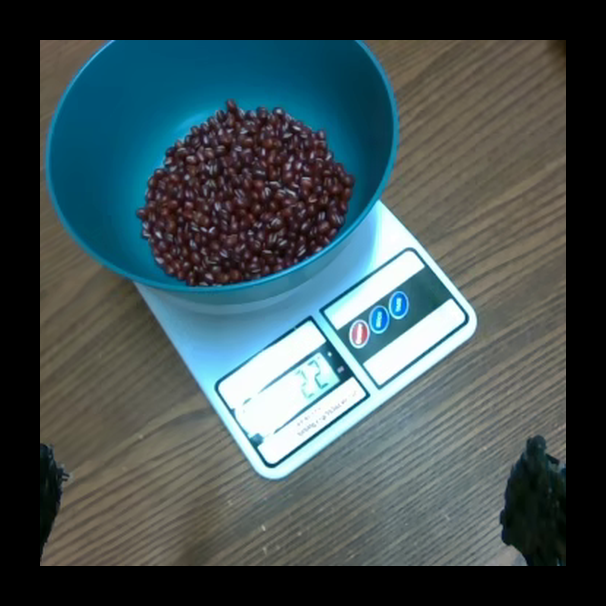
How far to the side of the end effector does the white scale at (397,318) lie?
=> 6.1 cm right, approximately.
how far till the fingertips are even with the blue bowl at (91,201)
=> Roughly 17.0 cm.
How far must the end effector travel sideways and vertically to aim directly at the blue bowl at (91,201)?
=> The move is 10.1 cm left and 1.3 cm up.
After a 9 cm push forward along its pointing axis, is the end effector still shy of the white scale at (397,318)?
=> Yes.
